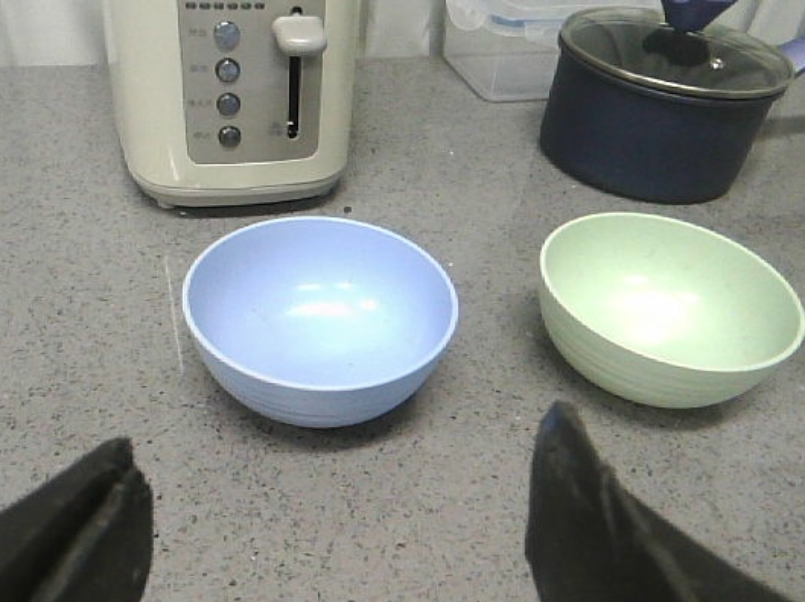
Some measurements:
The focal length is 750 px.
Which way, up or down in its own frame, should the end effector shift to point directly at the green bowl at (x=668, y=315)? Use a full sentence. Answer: To aim directly at the green bowl at (x=668, y=315), the end effector must shift, in its own frame, down.
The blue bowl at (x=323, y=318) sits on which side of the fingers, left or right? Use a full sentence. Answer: For alignment with the blue bowl at (x=323, y=318), the direction of travel is left.
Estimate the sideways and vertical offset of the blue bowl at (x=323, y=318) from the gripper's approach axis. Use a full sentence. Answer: The sideways and vertical offset from the gripper's axis to the blue bowl at (x=323, y=318) is 14 millimeters left and 65 millimeters down.
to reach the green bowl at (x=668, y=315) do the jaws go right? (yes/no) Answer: yes
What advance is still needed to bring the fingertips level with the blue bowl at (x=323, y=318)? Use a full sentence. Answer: The gripper's remaining advance to be level with the blue bowl at (x=323, y=318) is 294 millimeters.
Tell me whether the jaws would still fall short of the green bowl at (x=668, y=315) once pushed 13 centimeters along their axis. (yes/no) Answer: yes
